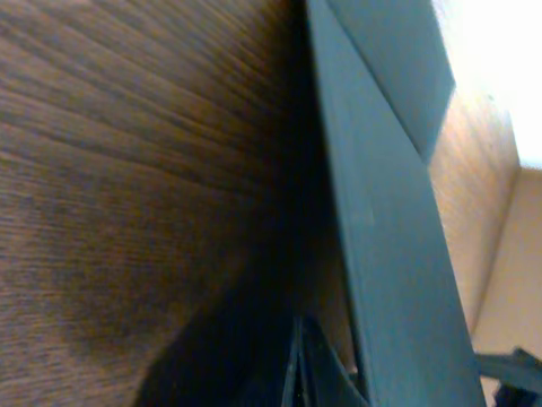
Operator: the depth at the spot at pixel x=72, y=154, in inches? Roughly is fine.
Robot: 4 in
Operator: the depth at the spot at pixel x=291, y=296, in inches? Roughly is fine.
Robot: 7 in
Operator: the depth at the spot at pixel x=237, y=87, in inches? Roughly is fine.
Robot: 5 in
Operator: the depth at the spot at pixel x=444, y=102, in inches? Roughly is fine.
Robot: 11 in
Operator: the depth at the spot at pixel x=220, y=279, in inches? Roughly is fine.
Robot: 5 in
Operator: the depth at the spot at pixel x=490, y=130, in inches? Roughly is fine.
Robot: 18 in
